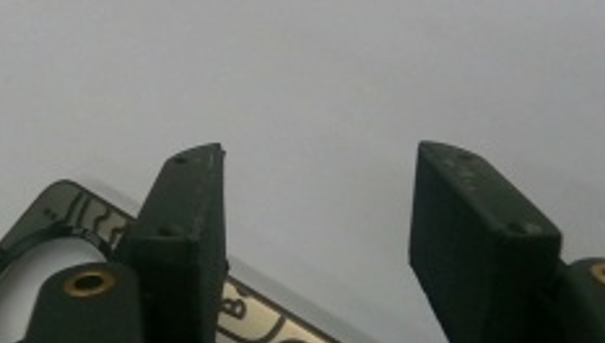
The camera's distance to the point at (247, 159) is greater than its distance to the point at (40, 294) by 0.125 meters.
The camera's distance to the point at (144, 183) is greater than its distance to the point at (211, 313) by 0.115 meters.
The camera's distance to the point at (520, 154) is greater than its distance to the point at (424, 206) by 0.067 meters.
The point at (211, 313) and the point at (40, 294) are 0.026 meters apart.
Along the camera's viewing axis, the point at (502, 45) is 0.196 meters out.
